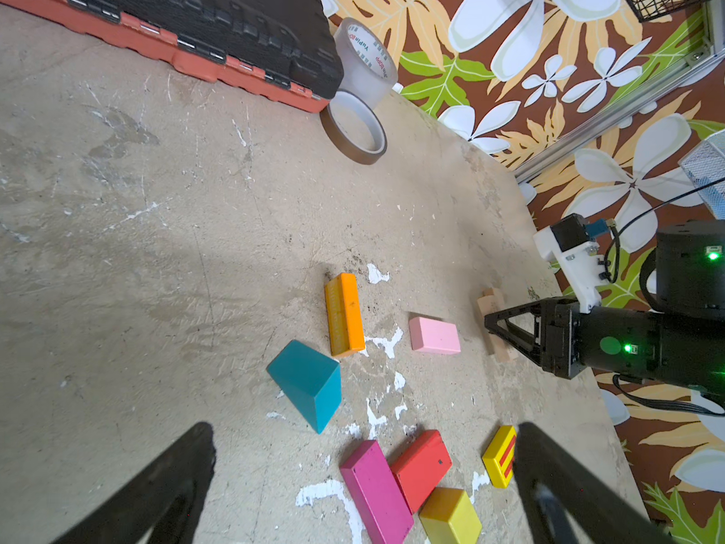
The difference in camera distance, the teal wedge @ [307, 383] minus pixel [75, 435], is 0.057m.
The difference in camera distance, pixel [347, 175] minus pixel [185, 363], is 0.162m.
The difference in camera distance, pixel [685, 483] minus pixel [32, 127], is 0.365m.
The distance from the camera to pixel [669, 127] is 0.611m.
The camera sees pixel [32, 62] at a depth of 0.187m.
A straight line from pixel [185, 363] to the teal wedge @ [307, 383] would be 0.074m long.
